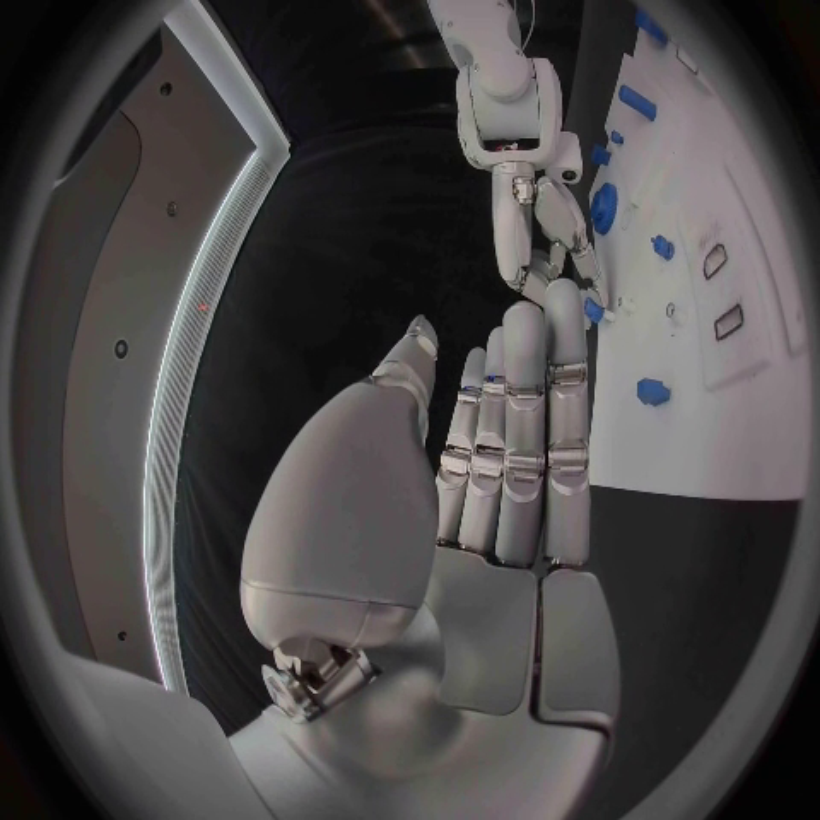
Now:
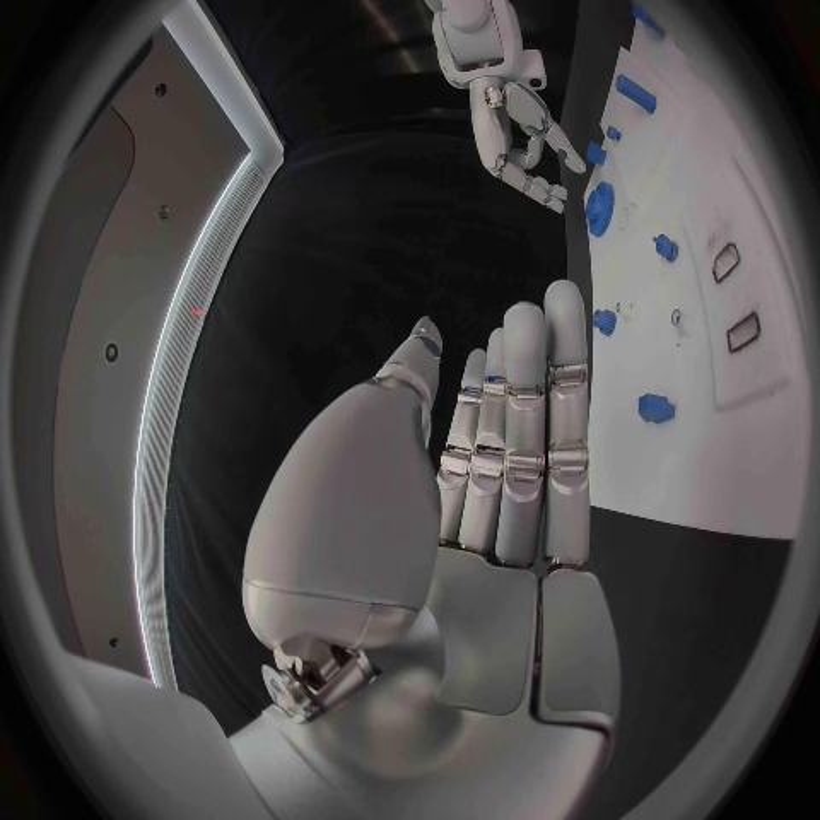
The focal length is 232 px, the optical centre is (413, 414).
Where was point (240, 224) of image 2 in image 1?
[246, 220]
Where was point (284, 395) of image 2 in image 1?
[293, 387]
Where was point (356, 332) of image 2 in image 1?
[364, 325]
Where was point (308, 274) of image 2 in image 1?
[316, 268]
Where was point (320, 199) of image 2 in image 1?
[327, 194]
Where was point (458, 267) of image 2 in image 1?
[464, 262]
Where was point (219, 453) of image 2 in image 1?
[228, 445]
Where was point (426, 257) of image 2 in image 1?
[432, 251]
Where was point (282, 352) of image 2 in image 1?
[291, 345]
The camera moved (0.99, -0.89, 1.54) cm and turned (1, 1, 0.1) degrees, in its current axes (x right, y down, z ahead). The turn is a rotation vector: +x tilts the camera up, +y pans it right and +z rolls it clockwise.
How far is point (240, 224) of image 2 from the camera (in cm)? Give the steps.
Same point in image 1: (246, 220)
Lens distortion: too large to triangulate
Estimated depth ~ 83.6 cm
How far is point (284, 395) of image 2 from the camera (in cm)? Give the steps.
Same point in image 1: (293, 387)
Lens distortion: too large to triangulate
Estimated depth ~ 65.4 cm
